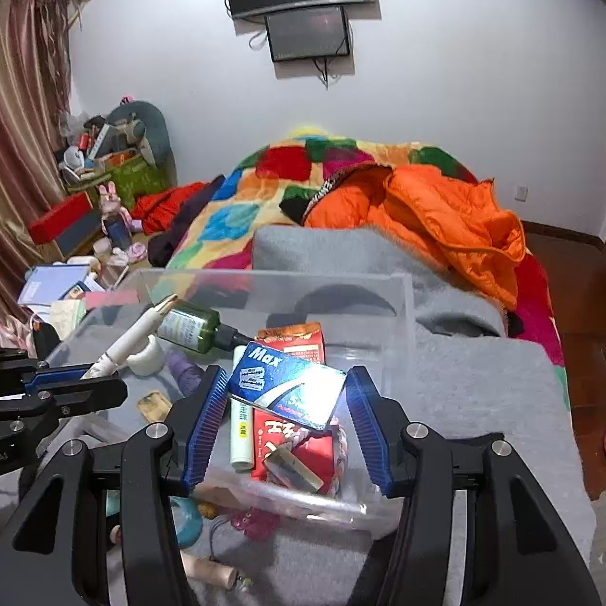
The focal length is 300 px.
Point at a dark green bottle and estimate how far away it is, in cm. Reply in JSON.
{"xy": [194, 327], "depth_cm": 24.7}
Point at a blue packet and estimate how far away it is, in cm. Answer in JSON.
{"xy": [298, 390], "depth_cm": 11.8}
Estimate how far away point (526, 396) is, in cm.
17.2
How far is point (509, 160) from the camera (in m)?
1.198
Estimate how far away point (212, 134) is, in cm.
156.0
